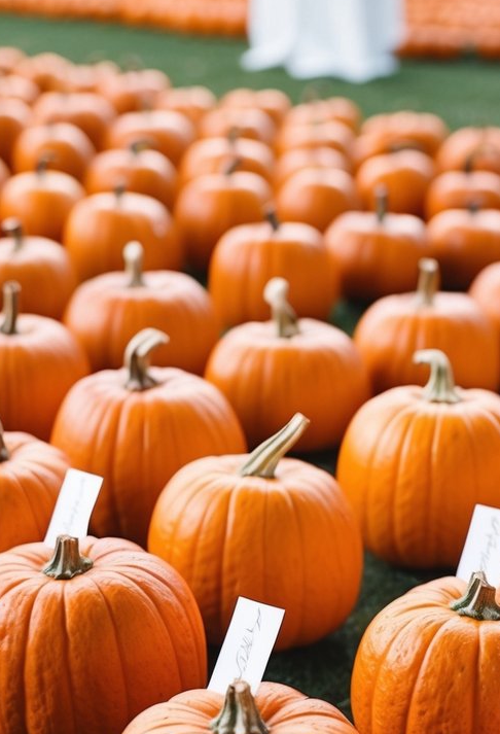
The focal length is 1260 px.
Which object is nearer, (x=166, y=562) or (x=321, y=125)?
(x=166, y=562)

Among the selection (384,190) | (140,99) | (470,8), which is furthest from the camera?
(470,8)

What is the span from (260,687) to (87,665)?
40cm

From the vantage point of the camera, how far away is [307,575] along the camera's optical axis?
2598 mm

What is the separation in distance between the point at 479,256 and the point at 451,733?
2.94 m

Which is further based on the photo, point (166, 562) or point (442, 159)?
point (442, 159)

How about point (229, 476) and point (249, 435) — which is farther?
point (249, 435)

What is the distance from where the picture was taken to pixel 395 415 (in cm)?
301

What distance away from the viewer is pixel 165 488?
2.88 metres

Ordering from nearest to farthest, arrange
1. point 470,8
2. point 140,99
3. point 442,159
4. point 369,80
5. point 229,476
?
point 229,476 → point 442,159 → point 140,99 → point 369,80 → point 470,8

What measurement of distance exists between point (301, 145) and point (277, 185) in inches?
19.3

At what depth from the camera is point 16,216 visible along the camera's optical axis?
5.31m

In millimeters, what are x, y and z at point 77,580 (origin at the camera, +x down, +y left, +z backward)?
(377, 305, -2225)

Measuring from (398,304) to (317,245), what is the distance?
72 centimetres

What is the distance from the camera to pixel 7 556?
2.34 m

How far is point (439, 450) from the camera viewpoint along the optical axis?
2.94m

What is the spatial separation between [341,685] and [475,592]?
617mm

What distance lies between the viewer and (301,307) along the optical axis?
446 centimetres

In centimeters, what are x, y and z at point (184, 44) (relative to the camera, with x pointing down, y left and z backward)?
(-372, 75, -1464)

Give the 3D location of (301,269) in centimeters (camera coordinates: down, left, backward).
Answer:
(-34, -18, -444)

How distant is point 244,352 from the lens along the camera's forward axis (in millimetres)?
3517

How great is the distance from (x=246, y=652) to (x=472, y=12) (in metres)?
14.7

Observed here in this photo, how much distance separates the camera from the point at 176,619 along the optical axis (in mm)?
2274
